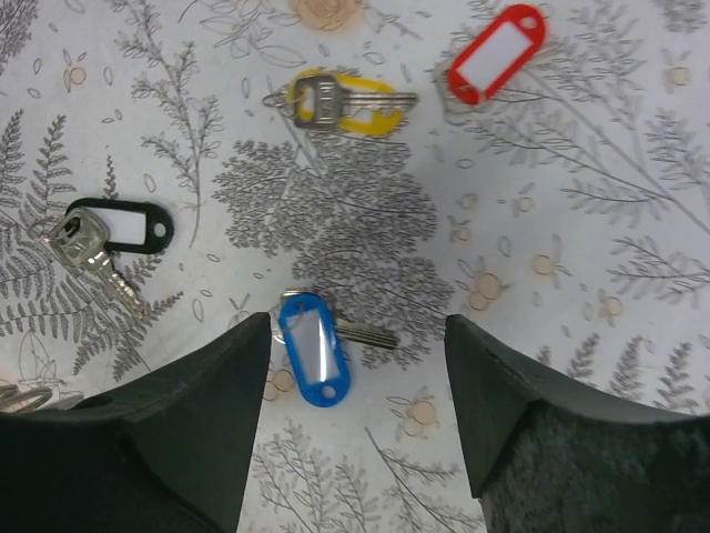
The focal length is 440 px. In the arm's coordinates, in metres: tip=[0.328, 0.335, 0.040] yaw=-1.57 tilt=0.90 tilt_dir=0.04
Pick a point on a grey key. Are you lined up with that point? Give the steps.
Grey key: at (78, 239)
Going straight down, the gripper lands at: (362, 317)
Offset right in the picture ~ -0.124 m
Offset up in the picture ~ 0.034 m
Picture right, in the arm's axes = (cos(yaw), sin(yaw)) = (cos(-1.57), sin(-1.57)) = (0.001, -1.000)
Picture up, in the arm's axes = (-sin(yaw), cos(yaw)) = (1.000, 0.001)
Move = offset right * picture right + offset up * picture up = -0.124 * (0.001, -1.000) + 0.034 * (1.000, 0.001) = (0.034, 0.124) m
Goal = tip + move = (0.328, 0.335) + (0.034, 0.124) = (0.362, 0.459) m
Distance to move = sqrt(0.034**2 + 0.124**2) = 0.129 m
Lined up (within 0.02 m)? 0.129 >= 0.02, so no
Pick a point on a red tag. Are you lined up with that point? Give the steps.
Red tag: at (499, 52)
Going straight down, the gripper lands at: (362, 317)
Offset right in the picture ~ 0.057 m
Offset up in the picture ~ 0.110 m
Picture right, in the arm's axes = (cos(yaw), sin(yaw)) = (cos(-1.57), sin(-1.57)) = (0.001, -1.000)
Picture up, in the arm's axes = (-sin(yaw), cos(yaw)) = (1.000, 0.001)
Move = offset right * picture right + offset up * picture up = 0.057 * (0.001, -1.000) + 0.110 * (1.000, 0.001) = (0.110, -0.057) m
Goal = tip + move = (0.328, 0.335) + (0.110, -0.057) = (0.438, 0.278) m
Distance to move = sqrt(0.110**2 + (-0.057)**2) = 0.124 m
Lined up (within 0.02 m)? 0.124 >= 0.02, so no
